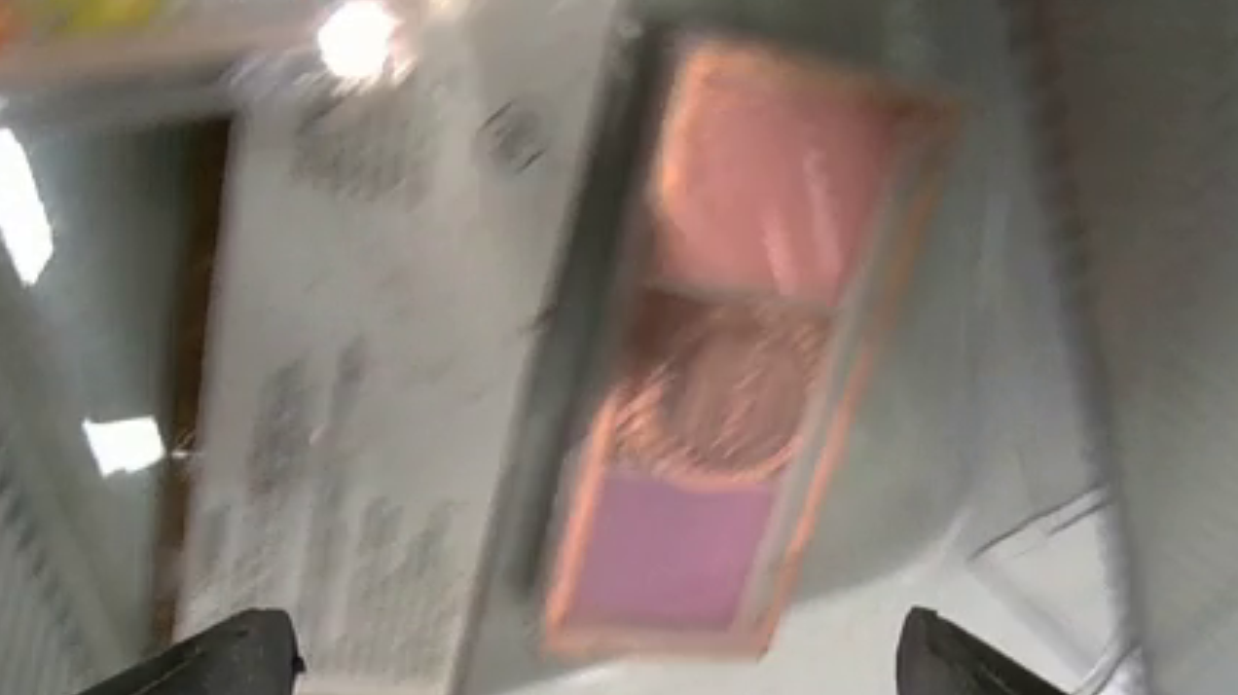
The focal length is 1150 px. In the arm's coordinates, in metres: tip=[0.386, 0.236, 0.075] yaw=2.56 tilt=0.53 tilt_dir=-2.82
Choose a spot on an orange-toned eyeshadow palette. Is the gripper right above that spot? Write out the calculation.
Orange-toned eyeshadow palette: at (786, 208)
Spot straight below the gripper: (516, 505)
Error right in the image ≈ 0.042 m
Error up in the image ≈ 0.045 m
Image right, in the arm's axes = (cos(yaw), sin(yaw)) = (cos(2.56), sin(2.56)) = (-0.836, 0.549)
Image up, in the arm's axes = (-sin(yaw), cos(yaw)) = (-0.549, -0.836)
Move = error right × image right + error up × image up = 0.042 × (-0.836, 0.549) + 0.045 × (-0.549, -0.836) = (-0.060, -0.015) m
New position = tip + move = (0.386, 0.236) + (-0.060, -0.015) = (0.326, 0.221) m
Length of the move = √((-0.060)² + (-0.015)²) = 0.062 m
Lined up (within 0.02 m)? 0.062 ≥ 0.02, so no
